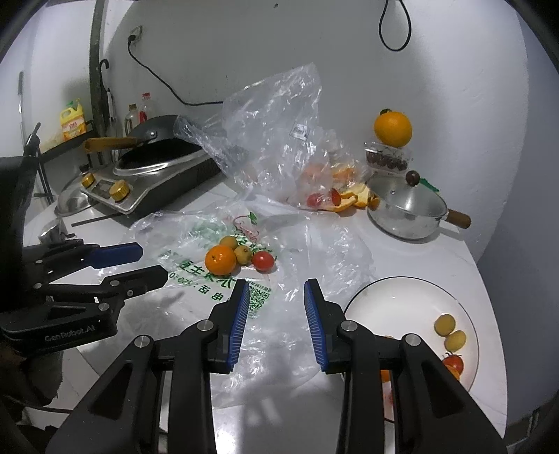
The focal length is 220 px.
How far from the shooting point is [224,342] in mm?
71

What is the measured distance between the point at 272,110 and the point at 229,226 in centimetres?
21.4

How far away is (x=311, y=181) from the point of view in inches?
14.99

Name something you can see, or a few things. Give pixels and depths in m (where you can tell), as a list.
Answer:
- red tomato (454, 363)
- induction cooker (139, 188): 0.327 m
- dark wok (157, 146): 0.448 m
- steel lidded saucepan (405, 212): 0.305 m
- large orange (392, 129): 0.403 m
- white plate (394, 300): 0.223 m

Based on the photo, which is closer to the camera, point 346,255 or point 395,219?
point 346,255

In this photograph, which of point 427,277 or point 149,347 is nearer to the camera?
point 149,347

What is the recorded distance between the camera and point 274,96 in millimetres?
324

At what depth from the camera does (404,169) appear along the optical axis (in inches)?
17.63

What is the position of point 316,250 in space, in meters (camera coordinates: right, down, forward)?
(0.044, 0.024, 0.236)

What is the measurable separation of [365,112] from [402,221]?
37.1 cm

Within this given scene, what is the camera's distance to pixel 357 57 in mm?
423

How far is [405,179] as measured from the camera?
1.155 ft

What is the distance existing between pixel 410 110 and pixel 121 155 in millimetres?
837

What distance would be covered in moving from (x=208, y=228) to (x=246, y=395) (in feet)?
0.833

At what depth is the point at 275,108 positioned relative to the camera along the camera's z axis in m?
0.336

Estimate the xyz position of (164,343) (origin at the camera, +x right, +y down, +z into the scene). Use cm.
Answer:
(-4.4, 4.5, 6.8)

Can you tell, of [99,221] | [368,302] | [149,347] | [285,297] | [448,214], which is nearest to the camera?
[149,347]

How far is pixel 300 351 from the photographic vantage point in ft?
0.614
